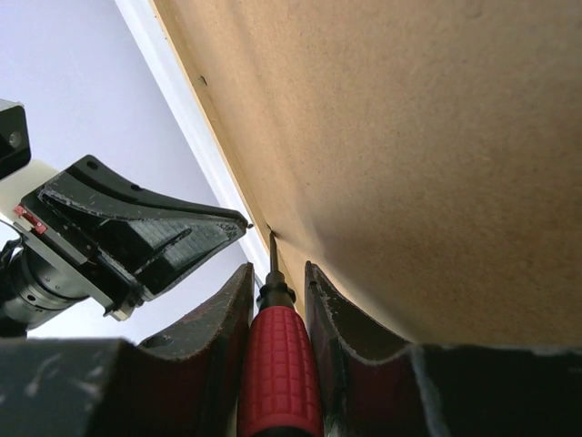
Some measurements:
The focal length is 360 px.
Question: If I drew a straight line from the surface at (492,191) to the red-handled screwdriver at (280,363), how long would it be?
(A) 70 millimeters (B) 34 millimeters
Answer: (A)

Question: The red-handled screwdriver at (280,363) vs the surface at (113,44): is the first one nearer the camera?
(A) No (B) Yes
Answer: (B)

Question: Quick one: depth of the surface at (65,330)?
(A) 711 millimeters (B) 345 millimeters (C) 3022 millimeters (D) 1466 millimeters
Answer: (A)

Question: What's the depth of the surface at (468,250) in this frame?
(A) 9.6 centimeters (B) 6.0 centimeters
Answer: (B)

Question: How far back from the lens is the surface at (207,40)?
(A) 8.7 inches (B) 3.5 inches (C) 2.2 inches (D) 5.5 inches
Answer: (D)

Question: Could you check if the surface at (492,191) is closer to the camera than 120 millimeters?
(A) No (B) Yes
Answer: (B)

